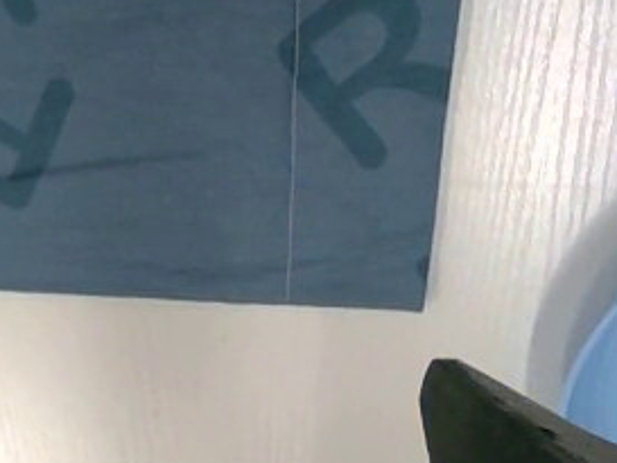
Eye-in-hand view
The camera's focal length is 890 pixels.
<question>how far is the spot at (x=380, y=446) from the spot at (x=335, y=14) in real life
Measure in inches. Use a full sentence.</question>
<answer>In the real scene, the spot at (x=335, y=14) and the spot at (x=380, y=446) are separated by 7.0 in, point to point.</answer>
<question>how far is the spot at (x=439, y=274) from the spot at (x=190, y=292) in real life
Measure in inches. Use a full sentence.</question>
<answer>In the real scene, the spot at (x=190, y=292) and the spot at (x=439, y=274) are separated by 3.6 in, point to point.</answer>
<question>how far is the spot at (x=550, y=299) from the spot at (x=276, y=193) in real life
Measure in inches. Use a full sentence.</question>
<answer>In the real scene, the spot at (x=276, y=193) and the spot at (x=550, y=299) are separated by 4.1 in, point to point.</answer>
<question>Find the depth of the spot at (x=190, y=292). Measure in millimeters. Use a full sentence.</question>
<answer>The range from the camera to the spot at (x=190, y=292) is 338 mm.</answer>
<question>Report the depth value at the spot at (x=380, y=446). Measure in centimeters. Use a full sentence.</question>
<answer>The range from the camera to the spot at (x=380, y=446) is 36.7 cm.</answer>
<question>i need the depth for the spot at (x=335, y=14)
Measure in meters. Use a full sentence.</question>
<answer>Measured from the camera, the spot at (x=335, y=14) is 0.287 m away.</answer>
